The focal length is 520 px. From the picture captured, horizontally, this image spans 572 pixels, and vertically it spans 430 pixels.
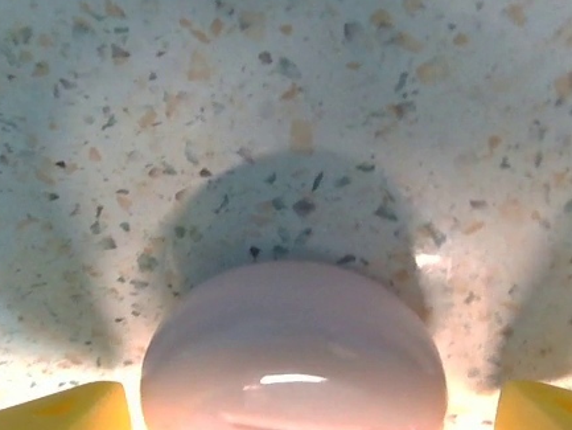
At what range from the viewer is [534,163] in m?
0.073

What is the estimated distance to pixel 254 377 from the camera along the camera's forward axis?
7.6 cm

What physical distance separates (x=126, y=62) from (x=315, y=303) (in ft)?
0.141

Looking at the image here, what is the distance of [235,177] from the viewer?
0.259 feet

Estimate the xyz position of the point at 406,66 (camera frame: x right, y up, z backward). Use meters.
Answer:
(0.016, 0.020, -0.068)

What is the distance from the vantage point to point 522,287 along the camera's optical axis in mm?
84

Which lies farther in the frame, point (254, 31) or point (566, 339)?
point (566, 339)

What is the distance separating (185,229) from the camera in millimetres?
85

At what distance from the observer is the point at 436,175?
76 mm

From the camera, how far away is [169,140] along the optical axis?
77mm

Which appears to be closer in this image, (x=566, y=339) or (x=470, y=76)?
(x=470, y=76)

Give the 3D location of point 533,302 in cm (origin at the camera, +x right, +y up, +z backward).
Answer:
(4.2, -1.5, -8.5)

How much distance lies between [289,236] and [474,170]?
0.030 metres

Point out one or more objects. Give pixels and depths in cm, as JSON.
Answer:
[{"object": "glossy pink charging case", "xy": [293, 377], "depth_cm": 7.5}]

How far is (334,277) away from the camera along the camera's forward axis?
0.263 ft

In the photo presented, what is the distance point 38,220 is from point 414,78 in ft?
0.208
